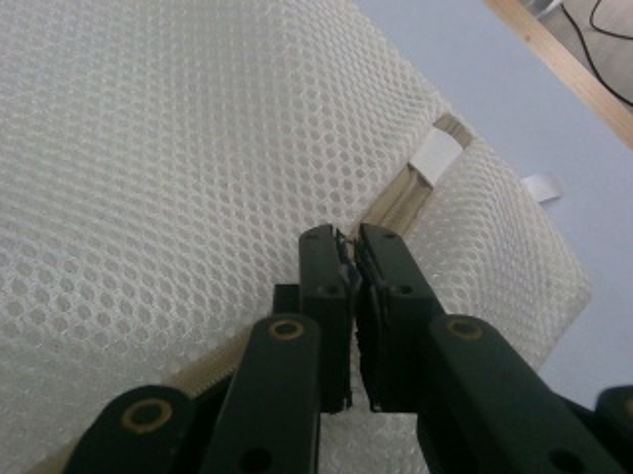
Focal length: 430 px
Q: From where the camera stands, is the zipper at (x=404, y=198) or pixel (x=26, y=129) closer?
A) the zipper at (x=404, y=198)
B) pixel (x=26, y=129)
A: B) pixel (x=26, y=129)
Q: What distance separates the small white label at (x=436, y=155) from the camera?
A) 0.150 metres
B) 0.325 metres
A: A) 0.150 metres
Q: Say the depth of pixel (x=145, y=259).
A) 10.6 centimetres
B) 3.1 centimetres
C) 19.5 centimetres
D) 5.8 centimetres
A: A) 10.6 centimetres
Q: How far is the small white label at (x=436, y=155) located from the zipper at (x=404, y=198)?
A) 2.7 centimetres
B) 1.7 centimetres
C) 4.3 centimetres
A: A) 2.7 centimetres
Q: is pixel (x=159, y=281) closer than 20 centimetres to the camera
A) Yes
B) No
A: A) Yes
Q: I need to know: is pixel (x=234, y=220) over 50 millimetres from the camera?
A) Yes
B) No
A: A) Yes
